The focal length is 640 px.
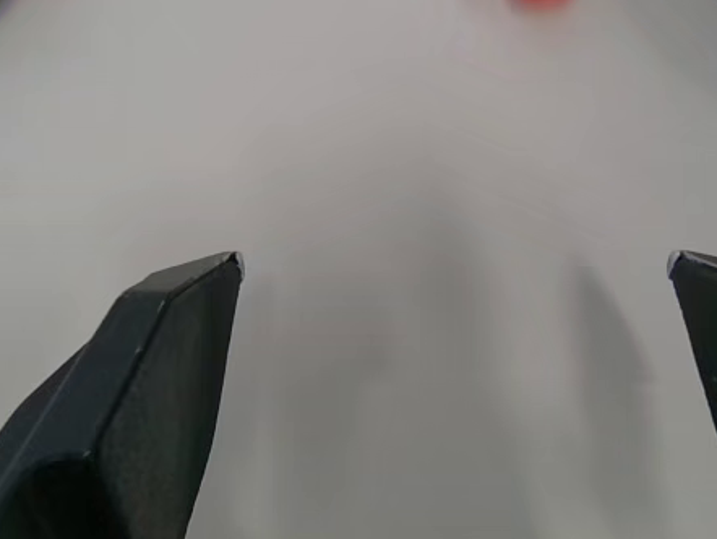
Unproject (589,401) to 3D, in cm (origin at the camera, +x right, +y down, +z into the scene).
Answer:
(4.9, 2.8, 13.4)

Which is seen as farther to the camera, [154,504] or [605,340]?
[605,340]

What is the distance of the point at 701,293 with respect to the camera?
91 millimetres

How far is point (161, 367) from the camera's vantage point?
72mm

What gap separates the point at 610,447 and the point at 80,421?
0.106 meters

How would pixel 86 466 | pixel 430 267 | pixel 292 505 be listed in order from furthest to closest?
pixel 430 267 > pixel 292 505 > pixel 86 466

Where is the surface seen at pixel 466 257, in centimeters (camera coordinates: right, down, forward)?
(2.5, -0.3, 14.5)

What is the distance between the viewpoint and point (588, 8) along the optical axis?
17.0cm

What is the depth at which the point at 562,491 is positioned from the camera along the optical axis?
12.7 centimetres

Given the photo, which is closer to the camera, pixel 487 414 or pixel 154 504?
pixel 154 504

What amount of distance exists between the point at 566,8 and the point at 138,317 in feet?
0.485

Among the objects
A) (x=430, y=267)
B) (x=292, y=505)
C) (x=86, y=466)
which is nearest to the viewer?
(x=86, y=466)

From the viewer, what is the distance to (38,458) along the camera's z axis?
6.0 centimetres

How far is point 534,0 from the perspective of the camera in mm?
169

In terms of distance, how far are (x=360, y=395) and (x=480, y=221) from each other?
49 millimetres

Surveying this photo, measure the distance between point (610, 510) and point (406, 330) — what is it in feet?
0.179

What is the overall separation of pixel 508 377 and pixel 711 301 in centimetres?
5.4

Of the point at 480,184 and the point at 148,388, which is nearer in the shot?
the point at 148,388

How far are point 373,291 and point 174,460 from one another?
2.83 inches

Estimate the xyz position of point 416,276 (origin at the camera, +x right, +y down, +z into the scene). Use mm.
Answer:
(13, 2, 143)

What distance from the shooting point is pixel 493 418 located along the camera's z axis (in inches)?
5.22

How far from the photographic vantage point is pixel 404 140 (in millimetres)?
156

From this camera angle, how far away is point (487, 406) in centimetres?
13.3
